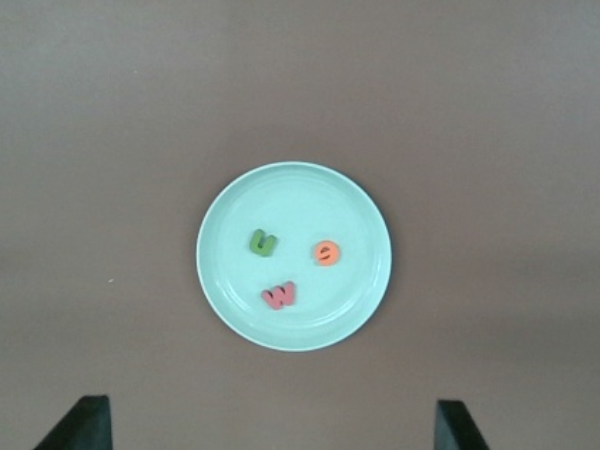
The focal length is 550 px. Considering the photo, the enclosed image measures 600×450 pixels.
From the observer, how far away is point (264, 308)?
0.592 m

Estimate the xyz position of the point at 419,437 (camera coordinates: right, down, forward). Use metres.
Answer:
(0.134, 0.238, 0.615)

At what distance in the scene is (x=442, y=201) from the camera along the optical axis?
563 millimetres

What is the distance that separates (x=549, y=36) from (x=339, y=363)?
399 mm

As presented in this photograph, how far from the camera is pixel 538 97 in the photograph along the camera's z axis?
538 millimetres

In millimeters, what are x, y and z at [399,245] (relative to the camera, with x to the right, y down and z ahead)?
(104, 21, 575)

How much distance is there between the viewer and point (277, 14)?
1.768 feet

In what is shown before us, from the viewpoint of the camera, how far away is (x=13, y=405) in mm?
641

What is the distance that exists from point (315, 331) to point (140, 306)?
0.633 ft

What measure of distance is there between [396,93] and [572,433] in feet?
1.377

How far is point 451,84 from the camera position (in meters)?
0.541

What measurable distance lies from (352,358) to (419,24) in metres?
0.354

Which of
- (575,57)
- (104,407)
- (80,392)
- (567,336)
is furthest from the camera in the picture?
(80,392)

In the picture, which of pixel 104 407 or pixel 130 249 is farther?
pixel 130 249

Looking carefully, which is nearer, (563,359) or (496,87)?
(496,87)

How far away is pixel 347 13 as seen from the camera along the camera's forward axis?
0.534 meters

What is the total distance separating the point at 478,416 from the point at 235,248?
0.324 m

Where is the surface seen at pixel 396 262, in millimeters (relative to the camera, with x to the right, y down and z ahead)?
(102, 39, 579)

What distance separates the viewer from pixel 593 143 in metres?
0.542

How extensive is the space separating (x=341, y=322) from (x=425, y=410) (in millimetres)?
143

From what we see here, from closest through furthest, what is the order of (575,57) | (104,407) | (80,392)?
(104,407)
(575,57)
(80,392)

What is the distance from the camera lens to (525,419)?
0.603m

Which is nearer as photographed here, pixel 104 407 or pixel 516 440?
pixel 104 407
